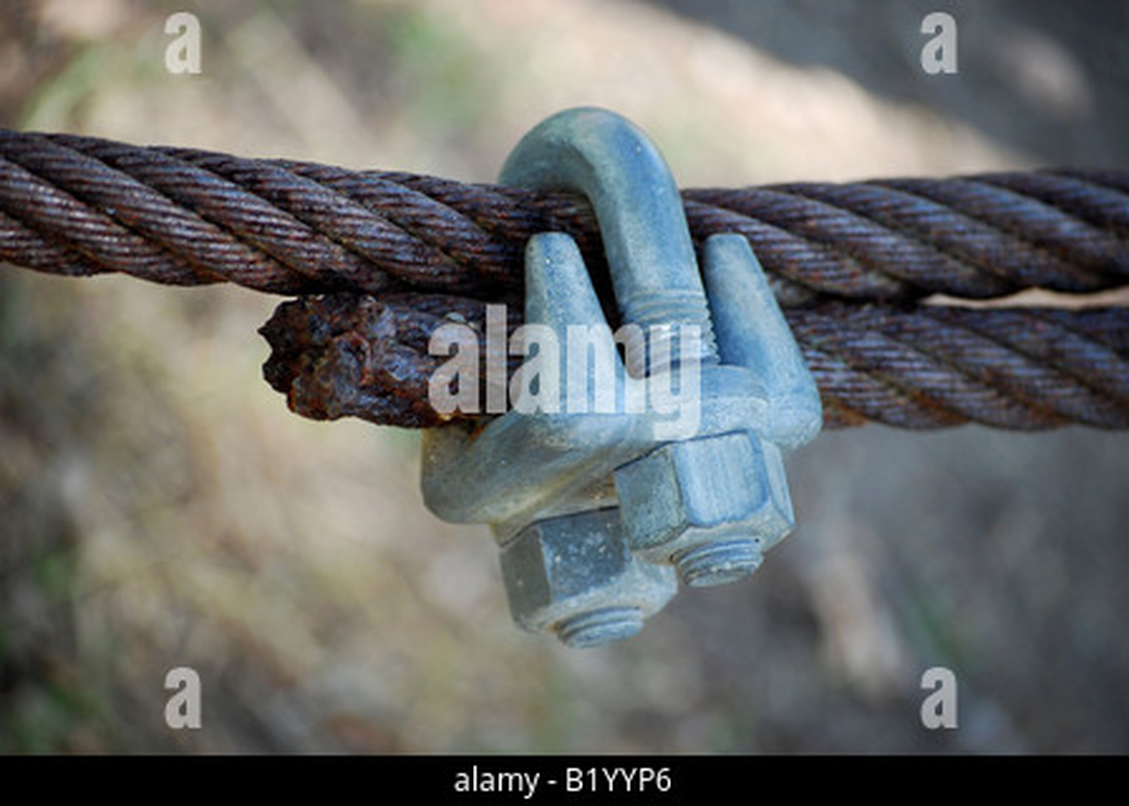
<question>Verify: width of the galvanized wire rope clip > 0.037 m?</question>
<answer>Yes</answer>
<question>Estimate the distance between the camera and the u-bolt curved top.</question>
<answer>Roughly 0.256 m.</answer>
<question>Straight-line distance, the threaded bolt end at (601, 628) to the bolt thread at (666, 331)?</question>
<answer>0.051 m</answer>
